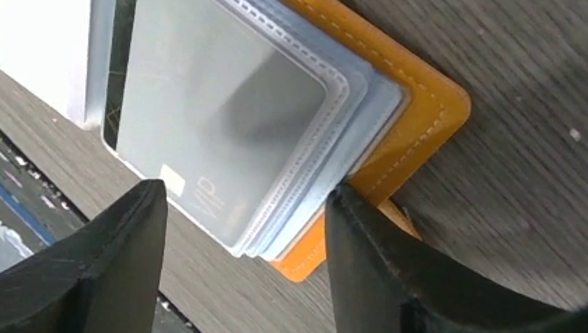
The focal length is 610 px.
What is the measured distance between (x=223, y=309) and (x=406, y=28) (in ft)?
0.589

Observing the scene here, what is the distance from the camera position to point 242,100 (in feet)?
0.441

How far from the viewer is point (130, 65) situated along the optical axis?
15.0cm

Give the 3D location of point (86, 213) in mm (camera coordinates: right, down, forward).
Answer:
(-98, 22, 282)

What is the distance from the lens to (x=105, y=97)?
16.9cm

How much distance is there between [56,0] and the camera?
146 millimetres

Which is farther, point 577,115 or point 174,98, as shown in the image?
point 174,98

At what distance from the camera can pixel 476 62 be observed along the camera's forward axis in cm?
10.9

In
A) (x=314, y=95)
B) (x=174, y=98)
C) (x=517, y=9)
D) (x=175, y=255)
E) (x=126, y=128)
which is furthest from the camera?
(x=175, y=255)

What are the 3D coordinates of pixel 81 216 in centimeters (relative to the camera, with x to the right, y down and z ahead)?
(-10.4, 2.4, 29.3)

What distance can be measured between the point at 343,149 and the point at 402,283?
5.0cm

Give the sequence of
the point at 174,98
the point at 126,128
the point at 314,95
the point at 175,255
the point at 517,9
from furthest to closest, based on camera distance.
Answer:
1. the point at 175,255
2. the point at 126,128
3. the point at 174,98
4. the point at 314,95
5. the point at 517,9

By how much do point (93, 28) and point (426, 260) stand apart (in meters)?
0.099

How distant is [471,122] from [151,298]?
0.074m

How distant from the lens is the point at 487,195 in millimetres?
130

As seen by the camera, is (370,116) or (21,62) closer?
(370,116)

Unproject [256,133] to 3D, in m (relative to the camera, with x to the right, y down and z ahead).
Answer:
(-0.009, -0.008, 0.139)

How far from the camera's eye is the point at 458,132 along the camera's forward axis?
123 millimetres

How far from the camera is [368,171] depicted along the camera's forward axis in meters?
0.135

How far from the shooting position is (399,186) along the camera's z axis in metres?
0.134

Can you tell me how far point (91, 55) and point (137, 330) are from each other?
0.077 meters

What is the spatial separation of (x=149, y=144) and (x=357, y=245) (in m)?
0.086
